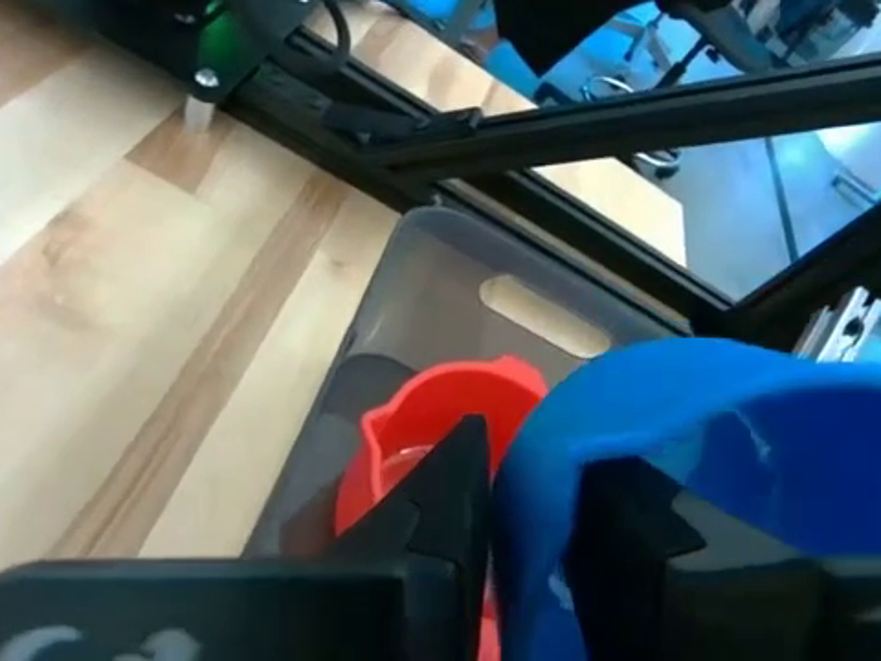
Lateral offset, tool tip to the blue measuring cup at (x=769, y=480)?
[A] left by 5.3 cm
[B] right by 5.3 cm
[B]
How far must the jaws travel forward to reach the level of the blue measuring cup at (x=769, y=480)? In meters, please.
0.007 m
